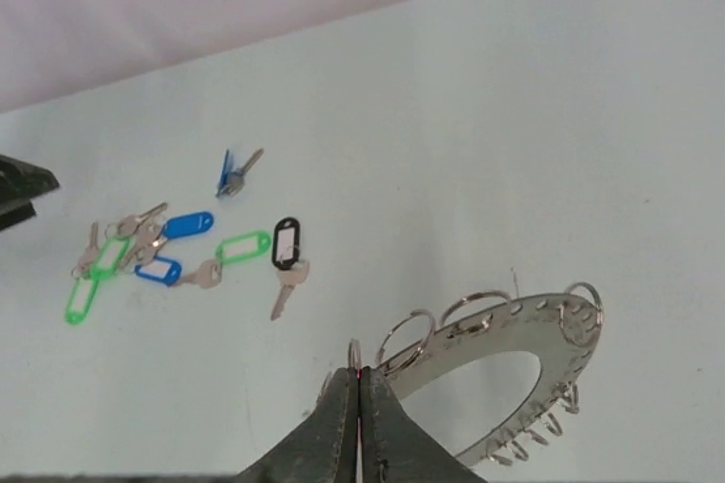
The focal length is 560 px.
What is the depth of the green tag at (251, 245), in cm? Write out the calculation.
True size ≈ 4.8 cm
Edges: (216, 255), (270, 240)
Size in pixels = √((270 - 216)² + (255 - 240)²) = 56 px
Distance from the camera = focal length · true size / size in pixels = 560 · 4.8 / 56 = 48.0 cm
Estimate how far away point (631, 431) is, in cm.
32.9
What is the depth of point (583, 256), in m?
0.38
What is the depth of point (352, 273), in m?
0.42
